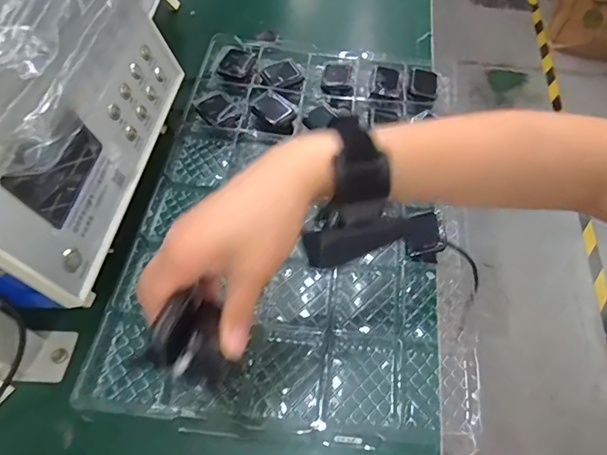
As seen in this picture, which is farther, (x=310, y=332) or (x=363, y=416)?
(x=310, y=332)

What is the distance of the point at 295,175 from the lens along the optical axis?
0.853ft

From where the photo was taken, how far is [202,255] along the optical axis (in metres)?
0.26

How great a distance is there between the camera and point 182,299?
10.53 inches

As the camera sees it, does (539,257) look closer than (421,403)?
No

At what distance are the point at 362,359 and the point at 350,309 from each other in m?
0.04

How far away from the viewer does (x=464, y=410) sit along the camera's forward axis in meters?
0.33

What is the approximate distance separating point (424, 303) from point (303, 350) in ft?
0.37

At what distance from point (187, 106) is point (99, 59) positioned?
14.5 centimetres

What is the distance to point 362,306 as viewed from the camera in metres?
0.39

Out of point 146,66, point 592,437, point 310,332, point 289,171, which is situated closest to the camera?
point 289,171

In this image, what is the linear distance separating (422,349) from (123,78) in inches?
13.29

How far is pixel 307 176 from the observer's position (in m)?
0.26

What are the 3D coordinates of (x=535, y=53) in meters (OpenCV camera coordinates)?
(0.944, -0.706, 1.762)

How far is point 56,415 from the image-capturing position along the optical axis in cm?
35.8

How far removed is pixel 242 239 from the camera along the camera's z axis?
261 mm

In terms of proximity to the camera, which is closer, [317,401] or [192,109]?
[317,401]

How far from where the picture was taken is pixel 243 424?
1.095 feet

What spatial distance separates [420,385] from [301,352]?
9.9 cm

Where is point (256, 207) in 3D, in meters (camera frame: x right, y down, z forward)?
(-0.026, -0.011, 0.262)

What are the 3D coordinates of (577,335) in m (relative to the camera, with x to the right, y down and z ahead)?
(0.702, 0.277, 1.085)

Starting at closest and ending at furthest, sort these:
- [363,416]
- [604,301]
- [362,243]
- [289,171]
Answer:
[289,171], [362,243], [363,416], [604,301]

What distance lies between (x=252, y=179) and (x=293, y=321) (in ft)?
0.51
